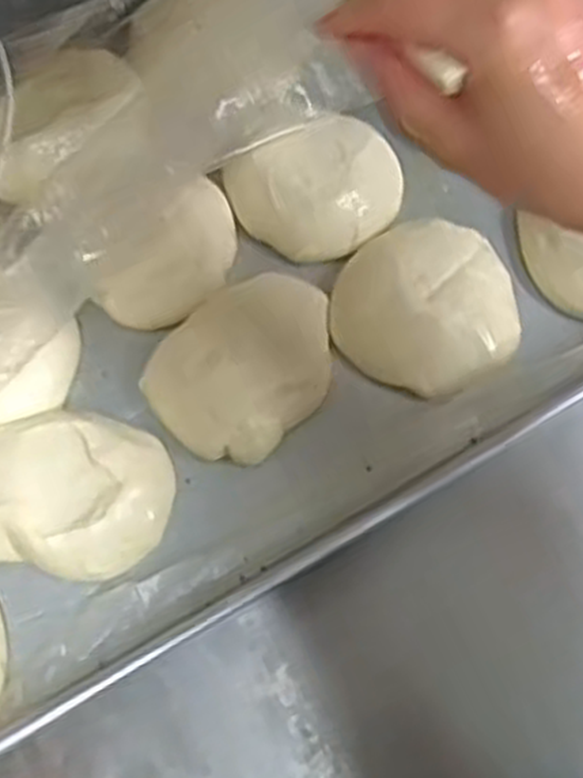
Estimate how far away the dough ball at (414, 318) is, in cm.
57.7
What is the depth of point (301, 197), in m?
0.584
